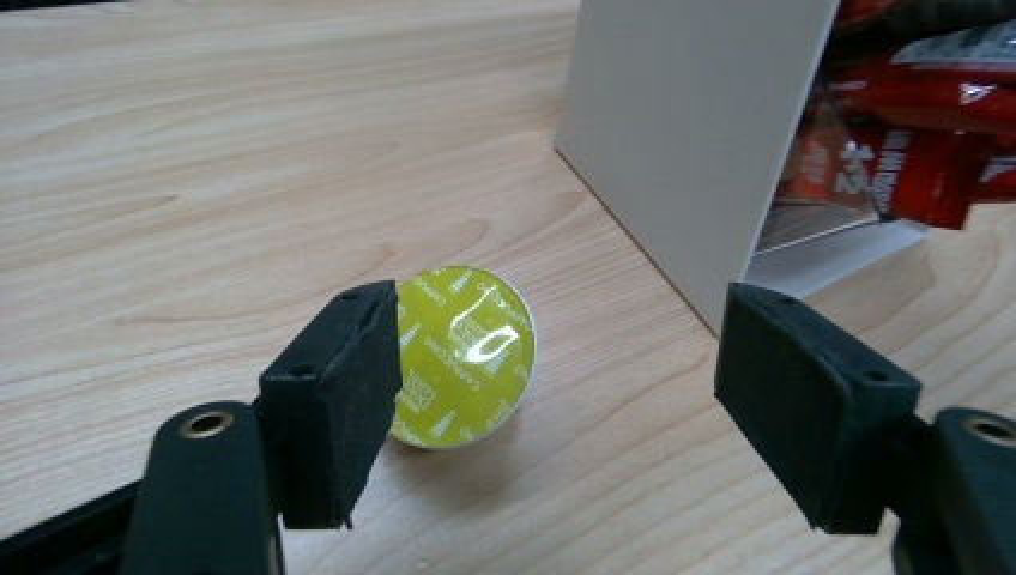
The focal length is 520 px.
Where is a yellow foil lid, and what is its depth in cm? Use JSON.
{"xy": [468, 329], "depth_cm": 14.9}
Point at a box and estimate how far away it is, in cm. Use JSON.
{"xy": [693, 68], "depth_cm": 16.8}
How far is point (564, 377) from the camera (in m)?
0.18
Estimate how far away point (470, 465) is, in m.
0.16
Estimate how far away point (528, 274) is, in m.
0.21
